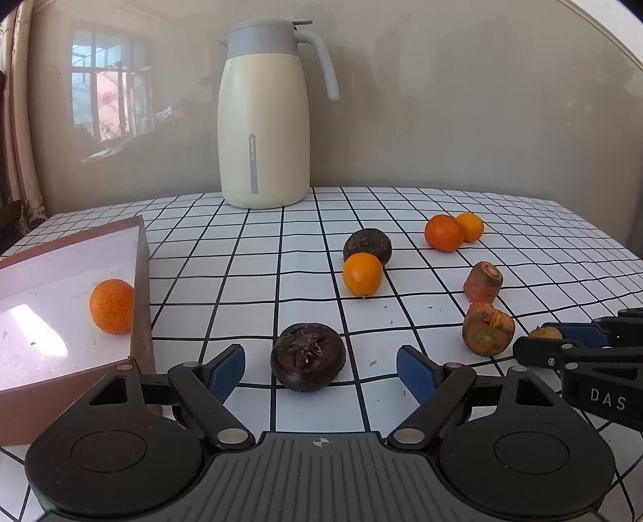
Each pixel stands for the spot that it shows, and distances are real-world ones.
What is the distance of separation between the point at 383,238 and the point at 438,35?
45.3 cm

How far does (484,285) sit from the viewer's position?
0.214m

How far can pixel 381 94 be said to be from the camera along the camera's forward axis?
1.461 feet

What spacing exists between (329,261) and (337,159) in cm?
29.3

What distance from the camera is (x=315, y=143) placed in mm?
484

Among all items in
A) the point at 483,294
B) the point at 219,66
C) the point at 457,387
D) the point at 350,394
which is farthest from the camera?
the point at 219,66

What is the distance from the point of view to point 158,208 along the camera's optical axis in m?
0.417

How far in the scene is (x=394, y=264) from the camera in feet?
0.914

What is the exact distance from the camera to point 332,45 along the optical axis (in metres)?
0.394

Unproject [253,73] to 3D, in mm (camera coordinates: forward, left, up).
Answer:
(309, 86, 259)

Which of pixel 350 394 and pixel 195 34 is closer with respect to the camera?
pixel 350 394

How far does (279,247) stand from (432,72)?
43.2 centimetres

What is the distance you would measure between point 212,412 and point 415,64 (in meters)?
0.573

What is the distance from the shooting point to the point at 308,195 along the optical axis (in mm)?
453

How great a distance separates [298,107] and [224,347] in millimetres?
323

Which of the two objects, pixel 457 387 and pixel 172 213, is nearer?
pixel 457 387

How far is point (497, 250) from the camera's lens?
0.311 m

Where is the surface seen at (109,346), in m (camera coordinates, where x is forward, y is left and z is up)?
(0.172, 0.152, -0.049)

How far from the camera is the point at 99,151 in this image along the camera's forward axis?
438 millimetres

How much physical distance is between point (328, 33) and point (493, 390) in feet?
1.774

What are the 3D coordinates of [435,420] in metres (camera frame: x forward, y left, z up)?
(0.065, -0.028, -0.036)

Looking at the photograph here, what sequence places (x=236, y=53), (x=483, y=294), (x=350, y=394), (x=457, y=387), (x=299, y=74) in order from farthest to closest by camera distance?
(x=299, y=74)
(x=236, y=53)
(x=483, y=294)
(x=350, y=394)
(x=457, y=387)

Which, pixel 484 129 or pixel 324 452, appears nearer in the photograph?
pixel 324 452
